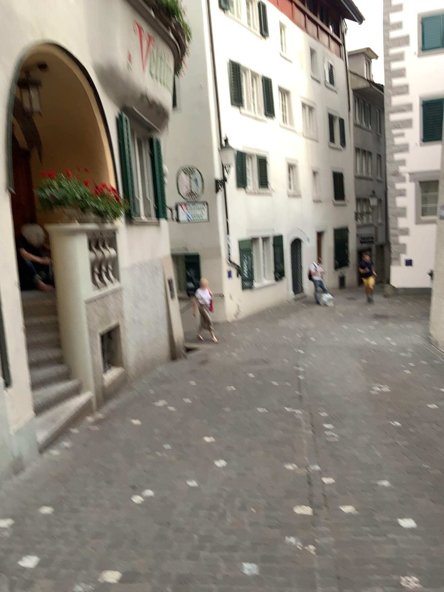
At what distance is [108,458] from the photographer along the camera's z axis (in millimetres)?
4391

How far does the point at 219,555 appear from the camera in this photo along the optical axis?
2.81 meters

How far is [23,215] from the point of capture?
4.93m

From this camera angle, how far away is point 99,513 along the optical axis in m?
3.33

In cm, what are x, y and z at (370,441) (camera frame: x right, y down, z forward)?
(135, 135, 454)

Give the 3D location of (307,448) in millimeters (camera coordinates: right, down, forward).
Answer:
(768, 1400, 4488)

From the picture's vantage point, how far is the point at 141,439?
487cm

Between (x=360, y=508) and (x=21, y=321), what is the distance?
10.4 feet

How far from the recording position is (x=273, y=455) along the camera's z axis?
14.3ft

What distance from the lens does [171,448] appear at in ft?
15.1

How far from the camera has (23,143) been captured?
4773mm

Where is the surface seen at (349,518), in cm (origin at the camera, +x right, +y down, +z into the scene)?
(82, 145, 320)

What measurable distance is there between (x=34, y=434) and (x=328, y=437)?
2.75 meters

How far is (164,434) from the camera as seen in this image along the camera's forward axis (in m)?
5.00

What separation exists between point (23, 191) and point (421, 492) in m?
4.33

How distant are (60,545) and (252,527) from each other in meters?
1.17

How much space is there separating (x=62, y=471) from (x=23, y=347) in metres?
1.12
